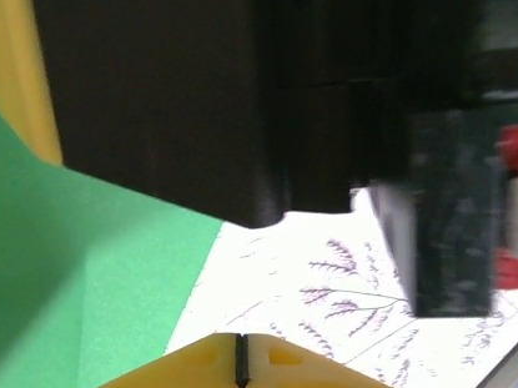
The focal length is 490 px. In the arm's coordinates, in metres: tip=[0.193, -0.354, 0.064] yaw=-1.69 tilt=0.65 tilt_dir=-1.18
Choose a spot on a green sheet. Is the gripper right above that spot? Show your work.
Green sheet: at (38, 278)
Where the gripper would land: (142, 283)
Offset right in the image ≈ -0.027 m
Offset up in the image ≈ 0.007 m
Image right, in the arm's axes = (cos(yaw), sin(yaw)) = (cos(-1.69), sin(-1.69)) = (-0.119, -0.993)
Image up, in the arm's axes = (-sin(yaw), cos(yaw)) = (0.993, -0.119)
Move = offset right × image right + offset up × image up = -0.027 × (-0.119, -0.993) + 0.007 × (0.993, -0.119) = (0.010, 0.026) m
Goal = tip + move = (0.193, -0.354) + (0.010, 0.026) = (0.203, -0.328) m
Distance to move = √(0.010² + 0.026²) = 0.028 m
Lined up (within 0.02 m)? 0.028 ≥ 0.02, so no
